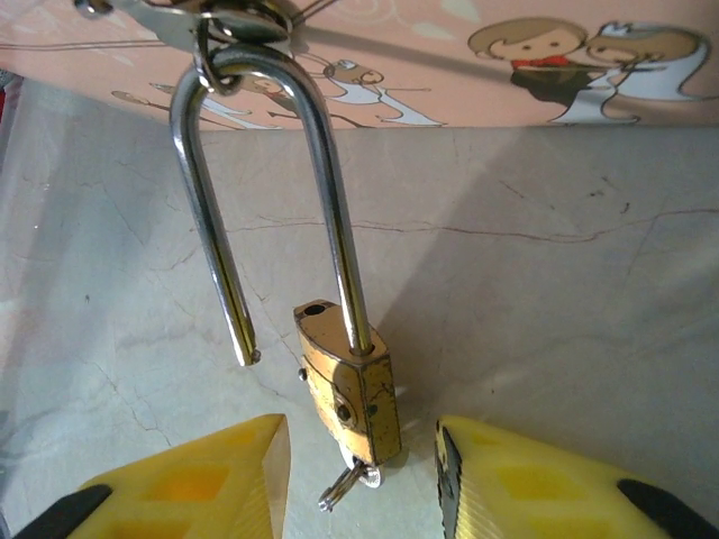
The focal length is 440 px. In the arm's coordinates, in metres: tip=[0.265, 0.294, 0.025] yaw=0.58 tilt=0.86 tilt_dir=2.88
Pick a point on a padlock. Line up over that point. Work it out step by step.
Padlock: pixel (348, 389)
Going straight down, the gripper lands at: (366, 435)
Gap right in the picture: about 0.000 m
Gap up in the picture: about 0.011 m
Picture right, in the arm's axes = (cos(yaw), sin(yaw)) = (cos(0.58), sin(0.58)) = (0.836, 0.548)
Picture up, in the arm's axes = (-sin(yaw), cos(yaw)) = (-0.548, 0.836)
Move = gap right * picture right + gap up * picture up = 0.000 * (0.836, 0.548) + 0.011 * (-0.548, 0.836) = (-0.006, 0.009) m
Target = tip + move = (0.265, 0.294) + (-0.006, 0.009) = (0.259, 0.303) m
Distance to move = sqrt((-0.006)^2 + 0.009^2) = 0.011 m
Already lined up (within 0.02 m)? 0.011 < 0.02, so yes
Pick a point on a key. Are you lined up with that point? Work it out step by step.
Key: pixel (342, 489)
Going straight down, the gripper lands at: (366, 435)
Gap right in the picture: about -0.013 m
Gap up in the picture: about -0.015 m
Picture right, in the arm's axes = (cos(yaw), sin(yaw)) = (cos(0.58), sin(0.58)) = (0.836, 0.548)
Picture up, in the arm's axes = (-sin(yaw), cos(yaw)) = (-0.548, 0.836)
Move = gap right * picture right + gap up * picture up = -0.013 * (0.836, 0.548) + (-0.015) * (-0.548, 0.836) = (-0.003, -0.020) m
Target = tip + move = (0.265, 0.294) + (-0.003, -0.020) = (0.262, 0.274) m
Distance to move = sqrt((-0.003)^2 + (-0.020)^2) = 0.02022 m
Lined up (within 0.02 m)? 0.02022 >= 0.02, so no
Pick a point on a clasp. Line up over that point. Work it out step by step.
Clasp: pixel (243, 23)
Going straight down, the gripper lands at: (366, 435)
Gap right in the picture: about 0.012 m (measured parallel to the ground, though from here the point appears left of the landing spot)
Gap up in the picture: about 0.066 m
Picture right, in the arm's axes = (cos(yaw), sin(yaw)) = (cos(0.58), sin(0.58)) = (0.836, 0.548)
Picture up, in the arm's axes = (-sin(yaw), cos(yaw)) = (-0.548, 0.836)
Move = gap right * picture right + gap up * picture up = 0.012 * (0.836, 0.548) + 0.066 * (-0.548, 0.836) = (-0.026, 0.062) m
Target = tip + move = (0.265, 0.294) + (-0.026, 0.062) = (0.239, 0.356) m
Distance to move = sqrt((-0.026)^2 + 0.062^2) = 0.067 m
Already lined up (within 0.02 m)? 0.067 >= 0.02, so no
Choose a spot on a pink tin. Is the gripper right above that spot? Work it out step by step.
Pink tin: pixel (449, 67)
Going straight down, the gripper lands at: (366, 435)
Gap right in the picture: about 0.031 m
Gap up in the picture: about 0.065 m
Picture right, in the arm's axes = (cos(yaw), sin(yaw)) = (cos(0.58), sin(0.58)) = (0.836, 0.548)
Picture up, in the arm's axes = (-sin(yaw), cos(yaw)) = (-0.548, 0.836)
Move = gap right * picture right + gap up * picture up = 0.031 * (0.836, 0.548) + 0.065 * (-0.548, 0.836) = (-0.010, 0.071) m
Target = tip + move = (0.265, 0.294) + (-0.010, 0.071) = (0.255, 0.365) m
Distance to move = sqrt((-0.010)^2 + 0.071^2) = 0.072 m
Lined up (within 0.02 m)? 0.072 >= 0.02, so no
